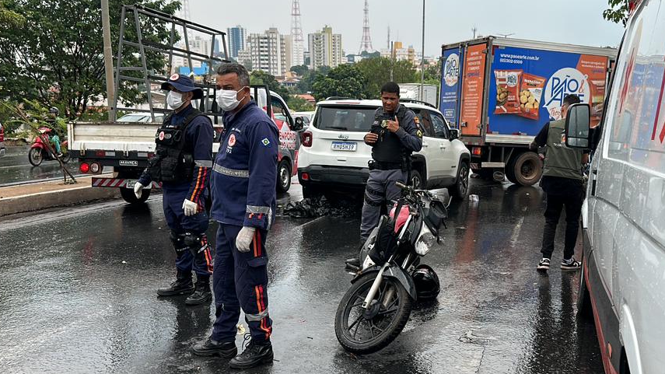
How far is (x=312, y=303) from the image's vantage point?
5.62 meters

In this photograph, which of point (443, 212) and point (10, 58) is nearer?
point (443, 212)

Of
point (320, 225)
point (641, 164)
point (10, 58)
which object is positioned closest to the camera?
point (641, 164)

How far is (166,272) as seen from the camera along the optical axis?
669 cm

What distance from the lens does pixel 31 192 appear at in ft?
36.9

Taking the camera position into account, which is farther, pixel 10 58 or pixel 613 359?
pixel 10 58

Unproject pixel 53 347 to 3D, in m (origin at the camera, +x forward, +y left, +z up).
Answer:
(4.62, 1.94, -1.13)

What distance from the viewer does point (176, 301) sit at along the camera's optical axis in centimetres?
570

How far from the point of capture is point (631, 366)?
77.5 inches

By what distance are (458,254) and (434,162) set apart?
3.69 meters

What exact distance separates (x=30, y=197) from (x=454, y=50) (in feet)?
31.2

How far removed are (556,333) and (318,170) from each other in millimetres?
5633

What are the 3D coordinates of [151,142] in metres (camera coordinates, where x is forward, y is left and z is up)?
(10.47, 2.85, 0.70)

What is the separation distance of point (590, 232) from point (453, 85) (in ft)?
37.0

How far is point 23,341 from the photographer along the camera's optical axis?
15.6ft

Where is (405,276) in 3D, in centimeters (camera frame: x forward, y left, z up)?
(444, -51, -63)

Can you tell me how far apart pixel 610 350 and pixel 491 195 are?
34.7 ft

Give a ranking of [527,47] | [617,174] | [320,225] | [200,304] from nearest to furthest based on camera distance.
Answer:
[617,174]
[200,304]
[320,225]
[527,47]

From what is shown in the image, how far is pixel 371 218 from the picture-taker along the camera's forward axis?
6.51 metres

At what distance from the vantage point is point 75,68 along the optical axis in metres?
27.9

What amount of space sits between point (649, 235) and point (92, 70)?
2892 centimetres

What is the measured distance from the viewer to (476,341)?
185 inches
